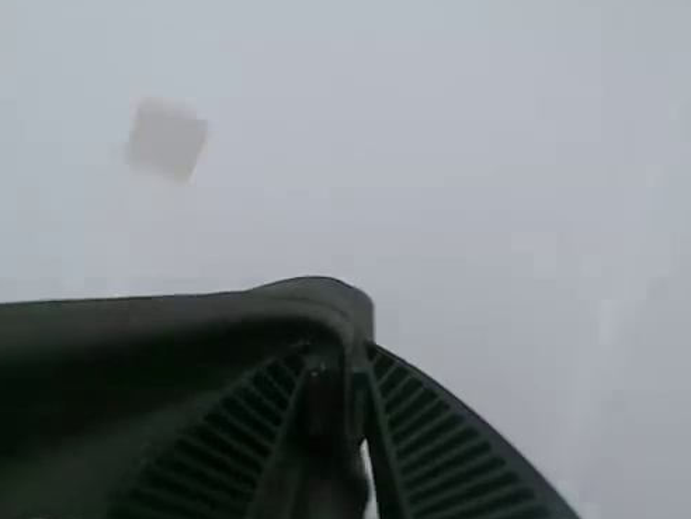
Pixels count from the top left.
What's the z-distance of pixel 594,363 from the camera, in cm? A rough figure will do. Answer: Around 59 centimetres.
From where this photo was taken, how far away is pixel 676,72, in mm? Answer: Around 525 millimetres.
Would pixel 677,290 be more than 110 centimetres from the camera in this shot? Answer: No.
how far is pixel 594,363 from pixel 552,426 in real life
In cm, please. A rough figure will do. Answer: Around 8 centimetres.
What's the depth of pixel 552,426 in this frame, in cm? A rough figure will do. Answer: Around 61 centimetres.
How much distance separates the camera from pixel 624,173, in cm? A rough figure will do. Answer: Around 55 centimetres.
